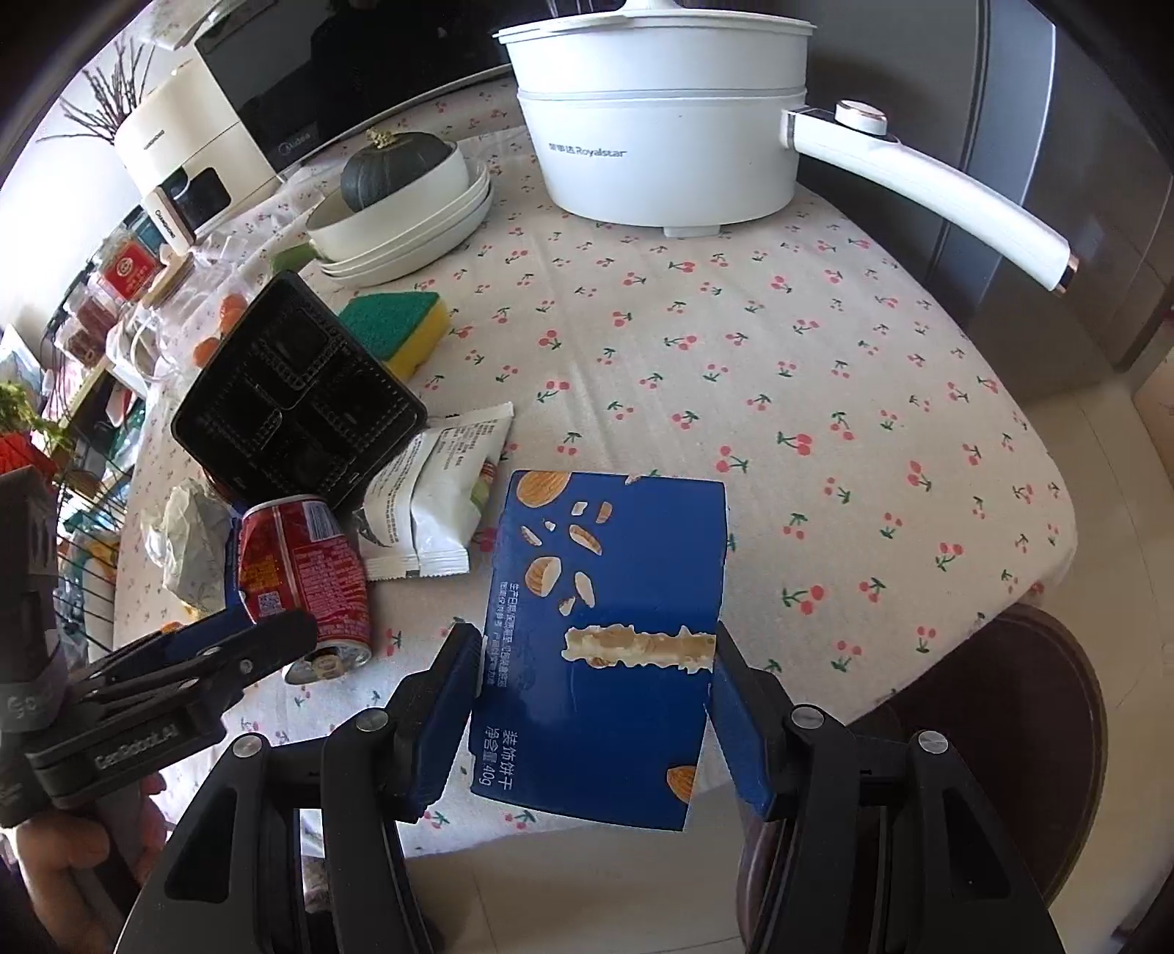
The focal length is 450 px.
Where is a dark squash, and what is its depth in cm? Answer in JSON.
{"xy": [392, 168], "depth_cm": 25.4}
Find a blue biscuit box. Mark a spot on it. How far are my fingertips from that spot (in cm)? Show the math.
Where the fingertips would meet: pixel (593, 640), depth ~ 12.9 cm
Blue biscuit box: pixel (610, 558), depth ~ 10.8 cm
Forward = object depth - fingertip depth = 10.8 - 12.9 = -2.1 cm
Right of the fingertips ~ 0.4 cm
Down from the fingertips ~ -2.6 cm
Straight-line distance = sqrt(forward**2 + right**2 + down**2) = sqrt((-2.1)**2 + 0.4**2 + (-2.6)**2) = 3.4 cm
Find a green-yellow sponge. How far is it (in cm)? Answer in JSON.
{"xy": [397, 323], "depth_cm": 24.4}
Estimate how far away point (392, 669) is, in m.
0.186
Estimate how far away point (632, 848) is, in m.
0.145
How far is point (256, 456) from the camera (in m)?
0.199
